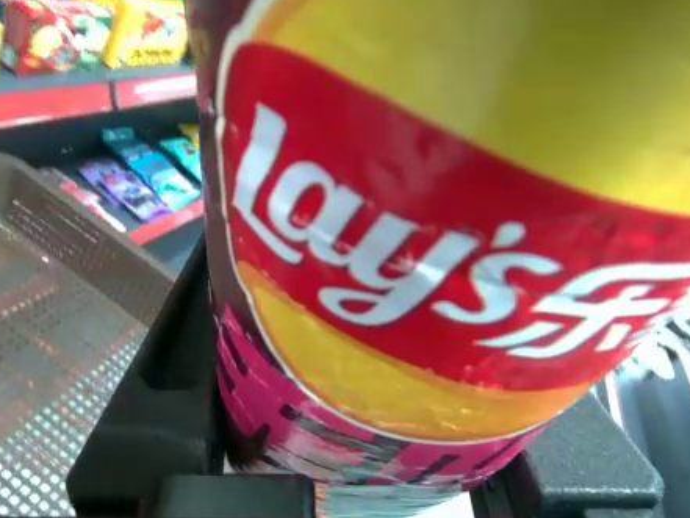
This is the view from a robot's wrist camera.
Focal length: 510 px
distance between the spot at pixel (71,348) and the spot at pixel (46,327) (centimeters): 3.7
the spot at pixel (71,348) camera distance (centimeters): 55.5
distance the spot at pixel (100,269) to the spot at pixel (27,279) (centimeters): 8.3
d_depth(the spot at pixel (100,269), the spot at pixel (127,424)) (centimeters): 53.7
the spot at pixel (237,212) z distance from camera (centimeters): 5.4
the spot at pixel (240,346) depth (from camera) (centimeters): 6.6
